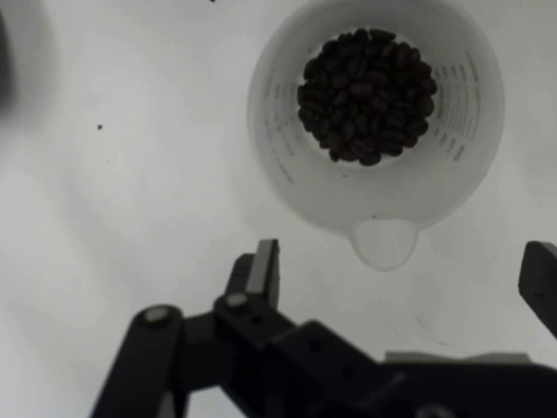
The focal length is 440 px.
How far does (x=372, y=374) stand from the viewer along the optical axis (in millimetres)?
84

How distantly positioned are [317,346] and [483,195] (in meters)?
0.167

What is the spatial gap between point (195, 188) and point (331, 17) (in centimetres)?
11.6

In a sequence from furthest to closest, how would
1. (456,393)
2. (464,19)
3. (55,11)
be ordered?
(55,11), (464,19), (456,393)

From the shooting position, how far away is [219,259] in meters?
0.262

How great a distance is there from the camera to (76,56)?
24.4cm

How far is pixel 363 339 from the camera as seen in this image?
260 mm

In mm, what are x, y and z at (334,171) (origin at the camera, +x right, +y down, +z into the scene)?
(30, -20, 234)

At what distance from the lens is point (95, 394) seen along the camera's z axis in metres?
0.307

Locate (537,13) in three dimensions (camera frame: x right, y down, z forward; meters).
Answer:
(0.119, -0.090, 0.195)

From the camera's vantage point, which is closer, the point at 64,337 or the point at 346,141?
the point at 346,141

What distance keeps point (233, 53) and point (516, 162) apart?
0.154 meters

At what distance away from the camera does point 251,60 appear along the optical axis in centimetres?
22.7

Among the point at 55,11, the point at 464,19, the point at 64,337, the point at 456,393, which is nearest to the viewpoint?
the point at 456,393

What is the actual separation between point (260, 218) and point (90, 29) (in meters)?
0.132

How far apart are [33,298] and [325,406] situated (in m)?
0.267

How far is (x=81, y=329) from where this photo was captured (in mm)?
295

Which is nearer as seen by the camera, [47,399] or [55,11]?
[55,11]

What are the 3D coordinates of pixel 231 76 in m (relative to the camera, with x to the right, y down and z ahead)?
(-0.024, -0.068, 0.231)

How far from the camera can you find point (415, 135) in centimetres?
21.9

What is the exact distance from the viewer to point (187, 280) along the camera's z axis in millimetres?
270

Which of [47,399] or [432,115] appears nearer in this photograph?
[432,115]

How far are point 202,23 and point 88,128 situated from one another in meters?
0.087
